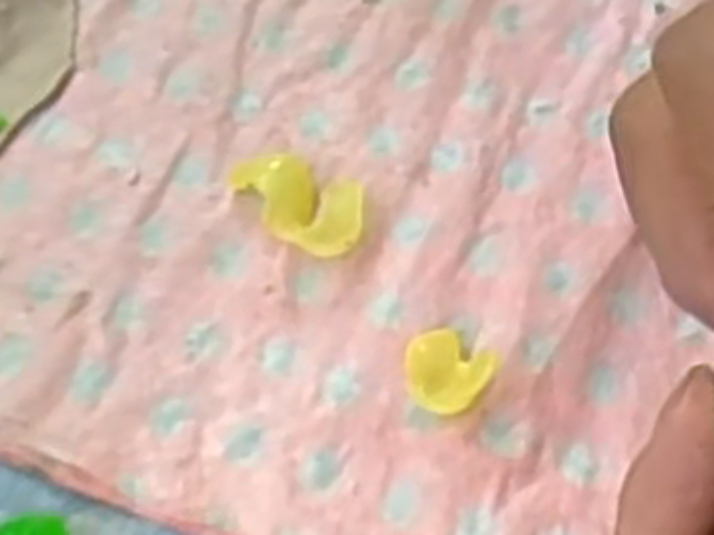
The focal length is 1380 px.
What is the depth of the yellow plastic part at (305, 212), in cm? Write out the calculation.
Edge pixels: (230, 173), (363, 233)
True span ≈ 3.6 cm
Span in the image = √((363 - 230)² + (233 - 173)²) = 146 px
Depth = focal length × true span / span in the image = 1380 × 3.6 / 146 = 34.0 cm
